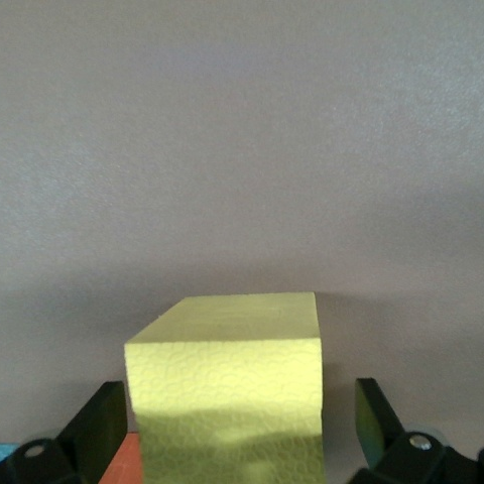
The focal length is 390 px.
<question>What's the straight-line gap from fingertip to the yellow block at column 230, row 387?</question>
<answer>52 millimetres</answer>
